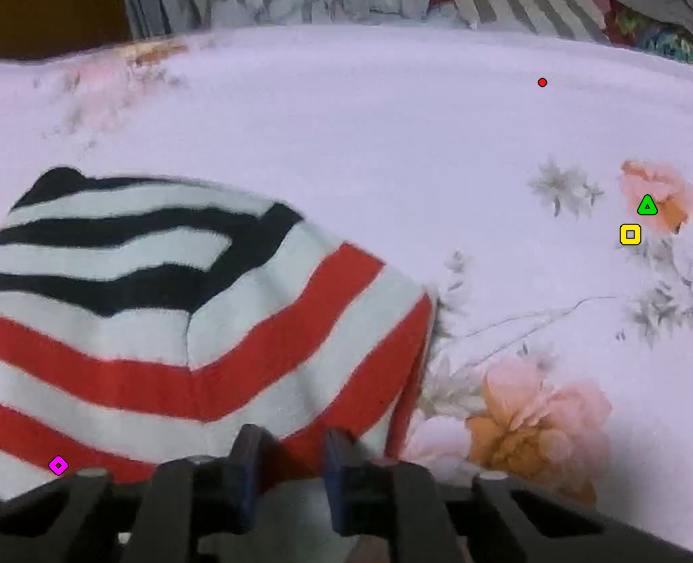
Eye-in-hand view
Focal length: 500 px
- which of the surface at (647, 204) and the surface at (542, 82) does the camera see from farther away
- the surface at (542, 82)
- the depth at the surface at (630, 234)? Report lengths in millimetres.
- 235 mm
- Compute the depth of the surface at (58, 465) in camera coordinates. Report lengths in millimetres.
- 133 mm
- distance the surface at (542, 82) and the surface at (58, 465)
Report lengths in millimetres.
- 377 mm
